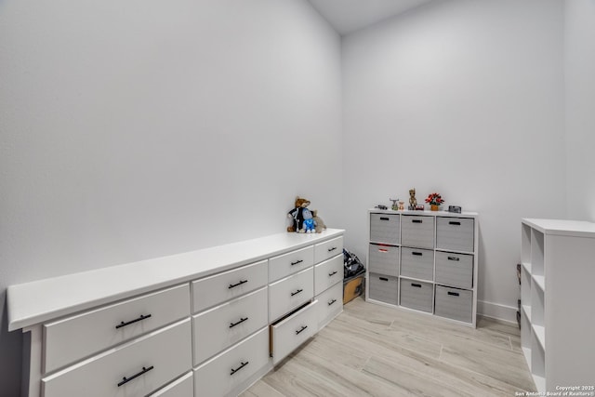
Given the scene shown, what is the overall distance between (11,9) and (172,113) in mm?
727

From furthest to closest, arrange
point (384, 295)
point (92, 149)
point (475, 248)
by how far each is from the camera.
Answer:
1. point (384, 295)
2. point (475, 248)
3. point (92, 149)

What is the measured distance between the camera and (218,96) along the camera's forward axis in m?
1.89

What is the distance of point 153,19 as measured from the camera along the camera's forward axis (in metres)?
1.54

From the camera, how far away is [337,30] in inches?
127

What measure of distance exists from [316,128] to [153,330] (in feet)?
7.85

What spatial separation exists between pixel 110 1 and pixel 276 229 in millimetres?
1846

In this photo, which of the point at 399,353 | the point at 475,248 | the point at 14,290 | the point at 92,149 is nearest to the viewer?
the point at 14,290

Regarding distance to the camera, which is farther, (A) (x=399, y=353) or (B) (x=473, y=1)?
(B) (x=473, y=1)

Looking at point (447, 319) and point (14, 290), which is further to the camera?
point (447, 319)

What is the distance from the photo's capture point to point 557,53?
218 cm

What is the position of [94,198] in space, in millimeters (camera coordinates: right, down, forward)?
(-1017, 0, 1319)

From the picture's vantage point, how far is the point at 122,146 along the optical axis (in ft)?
4.64

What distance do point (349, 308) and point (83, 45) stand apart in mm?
2780

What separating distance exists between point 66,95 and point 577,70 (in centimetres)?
319

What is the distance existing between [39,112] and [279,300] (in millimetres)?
1602

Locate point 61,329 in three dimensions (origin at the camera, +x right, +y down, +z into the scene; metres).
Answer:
(-0.80, 0.45, 0.90)

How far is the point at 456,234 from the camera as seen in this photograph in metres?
2.33

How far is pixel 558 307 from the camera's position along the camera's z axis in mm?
1350

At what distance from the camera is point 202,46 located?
178 centimetres

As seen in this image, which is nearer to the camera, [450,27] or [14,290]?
[14,290]

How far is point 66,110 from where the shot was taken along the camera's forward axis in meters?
1.24

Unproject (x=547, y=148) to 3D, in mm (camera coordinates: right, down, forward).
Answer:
(2100, -422, 2217)
